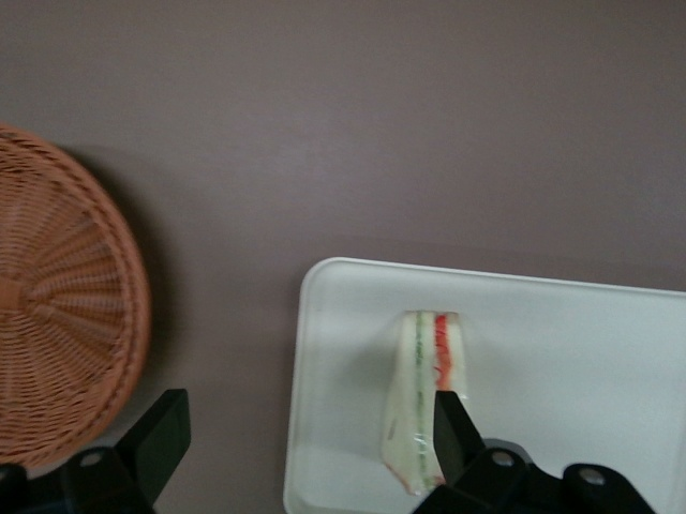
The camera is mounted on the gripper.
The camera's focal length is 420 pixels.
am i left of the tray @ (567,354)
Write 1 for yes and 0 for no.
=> 1
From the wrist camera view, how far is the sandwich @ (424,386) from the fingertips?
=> 7.2 inches
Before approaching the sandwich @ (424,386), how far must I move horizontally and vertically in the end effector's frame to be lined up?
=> 2.9 inches right, 2.8 inches down
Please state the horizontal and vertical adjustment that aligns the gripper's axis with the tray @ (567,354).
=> 8.4 inches right, 2.6 inches down
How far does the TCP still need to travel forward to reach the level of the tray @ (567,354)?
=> 8.0 inches
